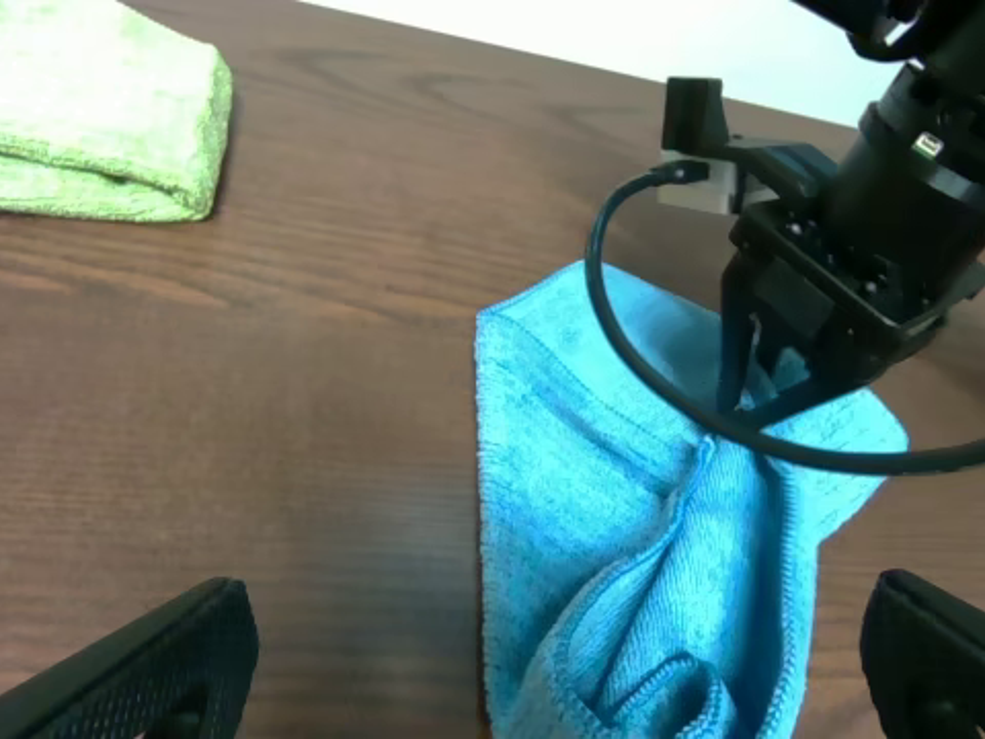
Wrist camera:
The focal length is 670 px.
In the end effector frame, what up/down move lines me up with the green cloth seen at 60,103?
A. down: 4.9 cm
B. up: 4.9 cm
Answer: B
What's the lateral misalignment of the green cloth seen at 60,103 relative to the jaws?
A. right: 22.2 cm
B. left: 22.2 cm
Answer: B
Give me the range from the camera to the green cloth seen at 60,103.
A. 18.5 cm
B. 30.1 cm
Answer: B
